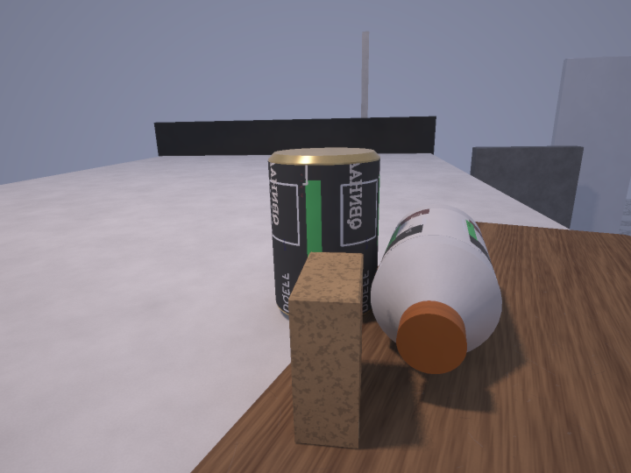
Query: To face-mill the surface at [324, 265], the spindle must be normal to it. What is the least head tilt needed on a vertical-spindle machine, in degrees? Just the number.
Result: 0
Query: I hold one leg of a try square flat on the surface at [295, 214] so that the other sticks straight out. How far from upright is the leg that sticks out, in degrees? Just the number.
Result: 90
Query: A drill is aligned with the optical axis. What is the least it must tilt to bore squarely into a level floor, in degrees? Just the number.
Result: 73
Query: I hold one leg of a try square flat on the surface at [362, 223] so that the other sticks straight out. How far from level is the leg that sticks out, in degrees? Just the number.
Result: 0
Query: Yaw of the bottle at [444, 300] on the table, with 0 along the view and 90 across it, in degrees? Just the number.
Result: 18
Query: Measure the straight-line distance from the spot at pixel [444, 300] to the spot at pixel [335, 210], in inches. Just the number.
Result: 3
